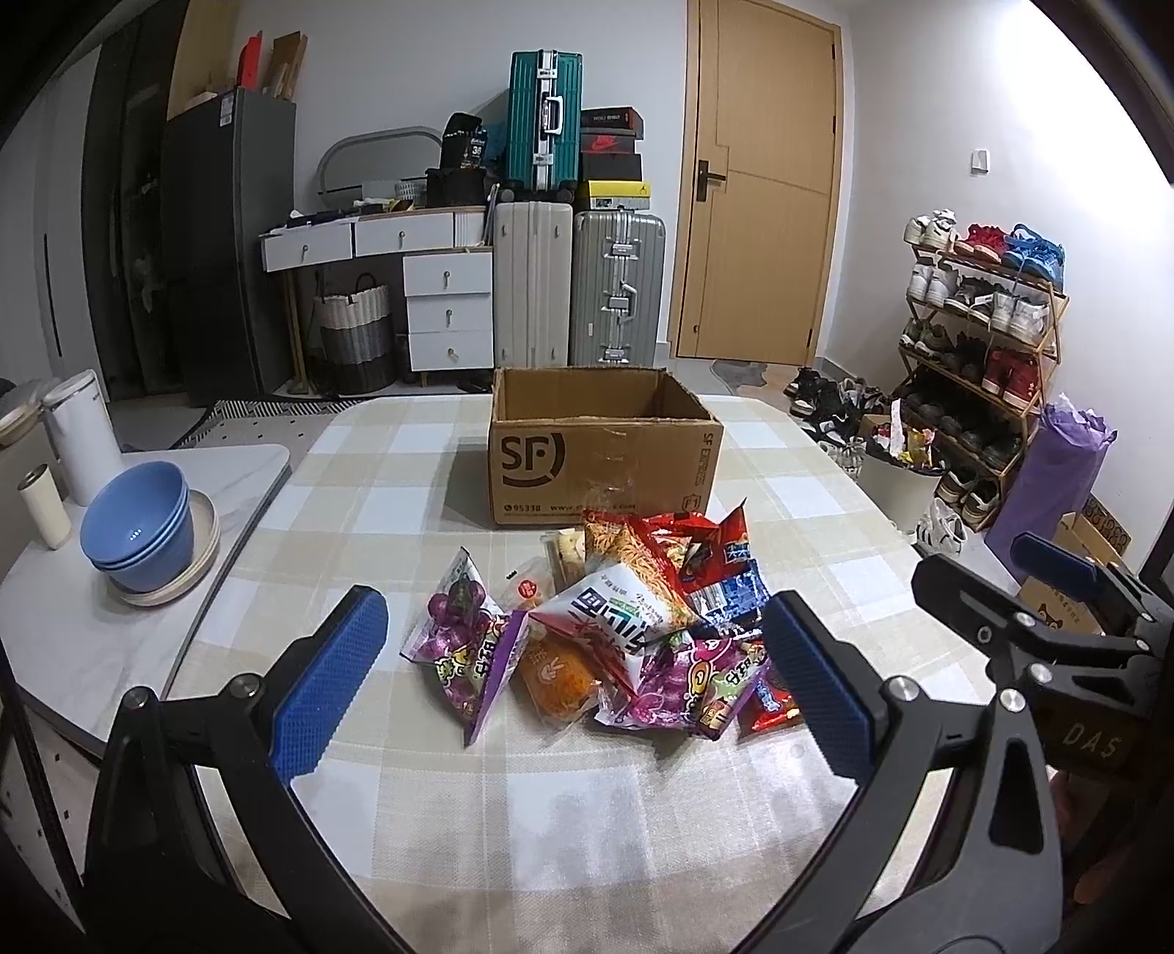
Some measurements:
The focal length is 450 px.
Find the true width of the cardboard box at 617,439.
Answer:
approx. 26.1 centimetres
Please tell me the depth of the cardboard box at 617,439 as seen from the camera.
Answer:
approx. 49.5 centimetres
